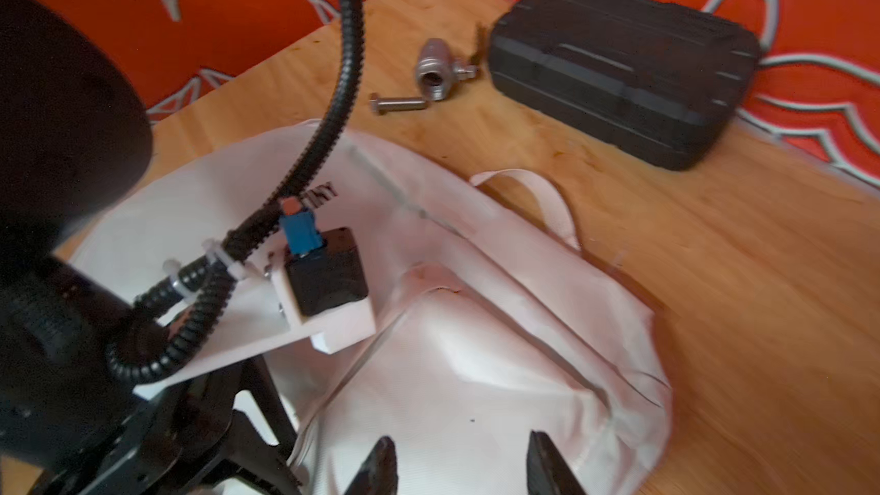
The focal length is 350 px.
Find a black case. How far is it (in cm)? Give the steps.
Position in the image: (621, 73)
Edge pixels: (511, 8), (735, 113)
Apparent size = sqrt((735 - 511)^2 + (113 - 8)^2) = 247 px
Physical size: about 24.3 cm
Distance = focal length * physical size / apparent size = 350 * 24.3 / 247 = 34.4 cm
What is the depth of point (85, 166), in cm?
9.3
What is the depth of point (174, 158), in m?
0.439
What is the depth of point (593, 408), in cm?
21.9
